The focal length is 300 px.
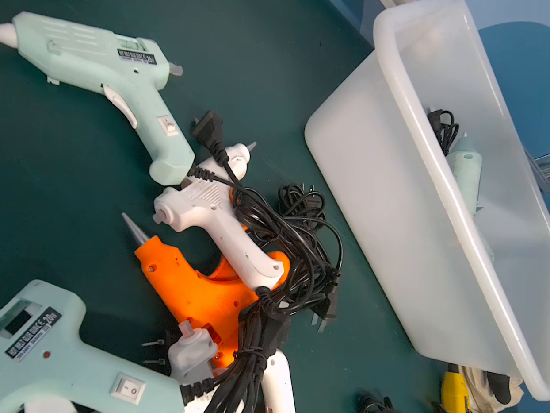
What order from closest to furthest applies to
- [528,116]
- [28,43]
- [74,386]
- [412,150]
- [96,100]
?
[74,386]
[28,43]
[96,100]
[412,150]
[528,116]

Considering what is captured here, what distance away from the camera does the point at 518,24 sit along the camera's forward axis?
541 millimetres

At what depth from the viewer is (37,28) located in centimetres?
17.7

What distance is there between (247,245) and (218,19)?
22.8 centimetres

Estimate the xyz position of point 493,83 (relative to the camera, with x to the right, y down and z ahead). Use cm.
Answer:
(28.6, -14.8, 46.5)

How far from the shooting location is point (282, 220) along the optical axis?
231mm

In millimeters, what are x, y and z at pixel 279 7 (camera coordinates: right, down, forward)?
(1, -216, 390)

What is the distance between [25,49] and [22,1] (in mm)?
47

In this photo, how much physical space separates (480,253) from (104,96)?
1.076 feet

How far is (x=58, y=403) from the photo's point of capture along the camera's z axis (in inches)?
4.87

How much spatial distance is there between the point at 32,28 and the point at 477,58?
50.4cm

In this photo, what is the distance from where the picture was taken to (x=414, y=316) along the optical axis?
0.37 meters

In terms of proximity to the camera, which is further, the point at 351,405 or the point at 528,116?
the point at 528,116

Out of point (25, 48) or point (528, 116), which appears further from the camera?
point (528, 116)

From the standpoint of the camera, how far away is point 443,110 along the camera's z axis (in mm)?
477

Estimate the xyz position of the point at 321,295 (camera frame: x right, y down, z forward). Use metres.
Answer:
(0.037, 0.069, 0.243)

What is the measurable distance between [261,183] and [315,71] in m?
0.18

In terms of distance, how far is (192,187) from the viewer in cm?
21.7

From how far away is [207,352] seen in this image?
17.4 cm

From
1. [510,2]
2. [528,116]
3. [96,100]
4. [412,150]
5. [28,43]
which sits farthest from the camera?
[528,116]

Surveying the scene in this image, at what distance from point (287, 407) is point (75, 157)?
0.758ft

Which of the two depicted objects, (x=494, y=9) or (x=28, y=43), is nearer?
(x=28, y=43)

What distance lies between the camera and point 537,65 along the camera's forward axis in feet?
1.92
